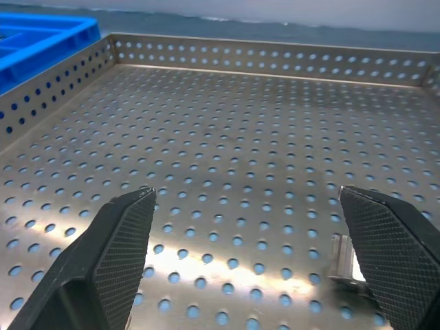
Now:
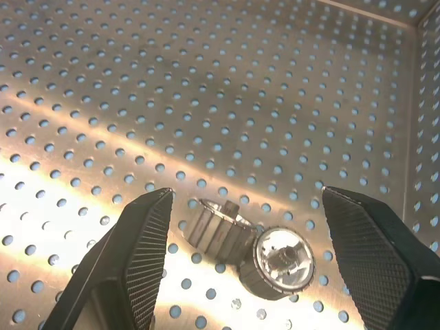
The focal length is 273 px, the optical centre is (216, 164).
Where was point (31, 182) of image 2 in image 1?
hidden
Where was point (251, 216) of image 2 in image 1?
hidden
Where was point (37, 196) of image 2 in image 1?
hidden
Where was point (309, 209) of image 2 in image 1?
hidden
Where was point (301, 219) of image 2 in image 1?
hidden
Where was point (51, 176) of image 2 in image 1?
hidden
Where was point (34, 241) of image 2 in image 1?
hidden
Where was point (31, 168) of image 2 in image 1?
hidden
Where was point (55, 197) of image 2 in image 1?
hidden
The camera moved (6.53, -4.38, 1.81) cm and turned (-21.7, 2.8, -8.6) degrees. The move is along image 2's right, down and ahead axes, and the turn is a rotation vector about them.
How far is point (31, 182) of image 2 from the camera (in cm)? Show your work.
In image 1: hidden, so can't triangulate
Depth by eye ≈ 20.3 cm
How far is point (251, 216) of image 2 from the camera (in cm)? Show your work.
In image 1: hidden, so can't triangulate
Depth by eye ≈ 21.6 cm
